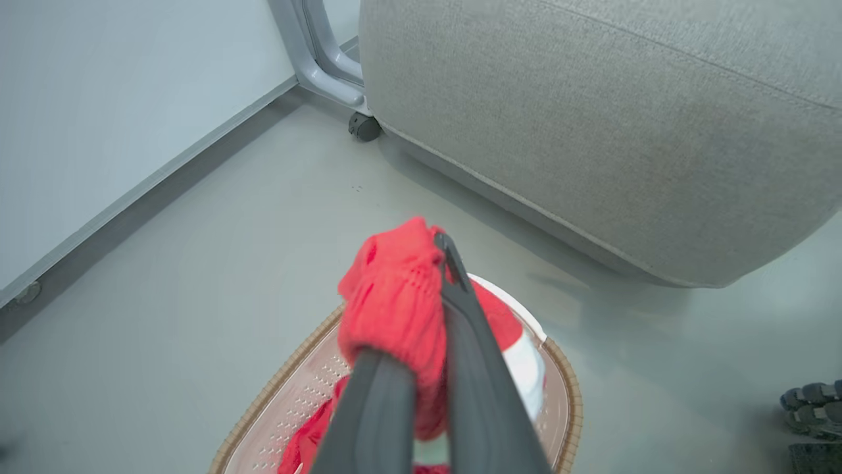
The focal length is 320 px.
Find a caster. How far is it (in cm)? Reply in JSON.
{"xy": [364, 127], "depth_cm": 62.5}
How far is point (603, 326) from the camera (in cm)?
45.3
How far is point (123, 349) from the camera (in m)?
0.440
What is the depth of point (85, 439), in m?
0.380
